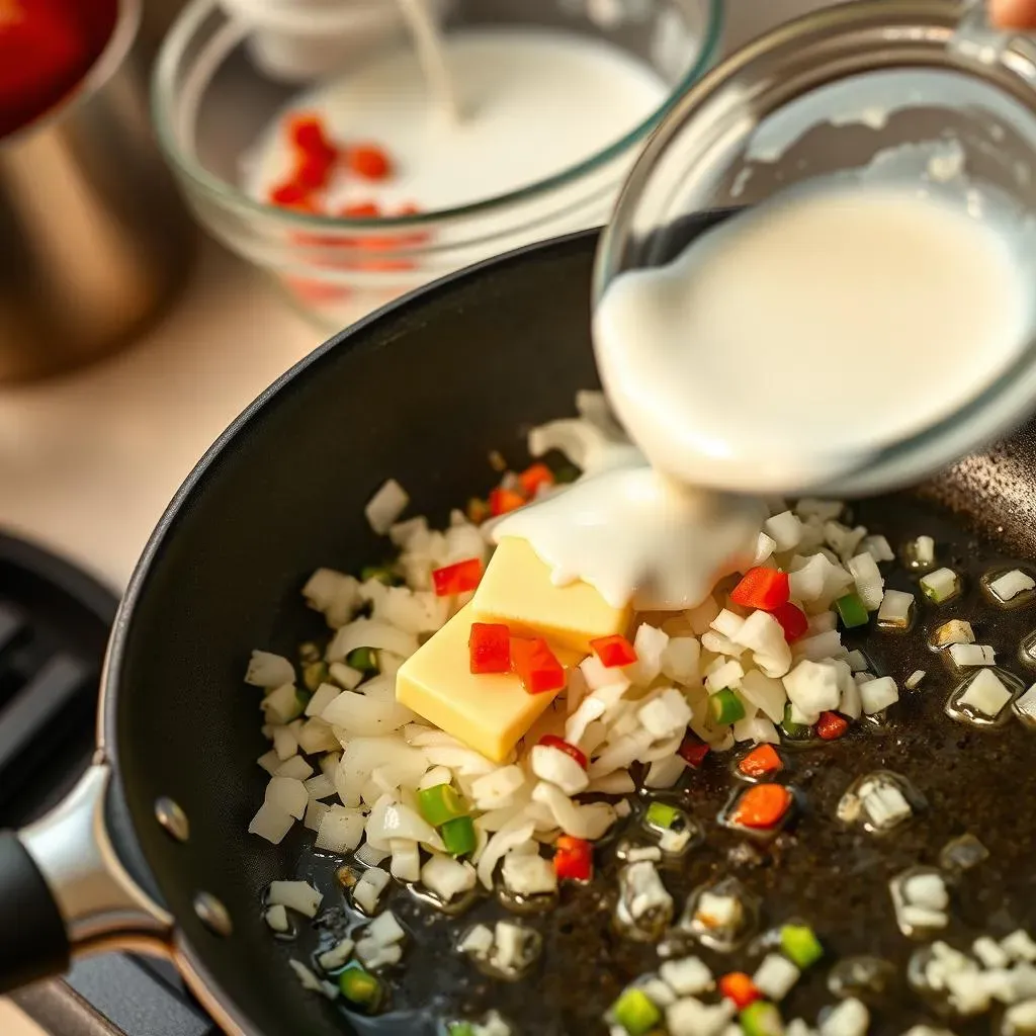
> Across, is the block of butter at (470, 692) bigger than 2 centimeters?
yes
> How far back from the lens is the diced red pepper at (762, 589) (cm)? No need to be exact. Number only.
47
> What is the depth value of the block of butter at (470, 692) (cm)? No need to be exact. Number only.
46
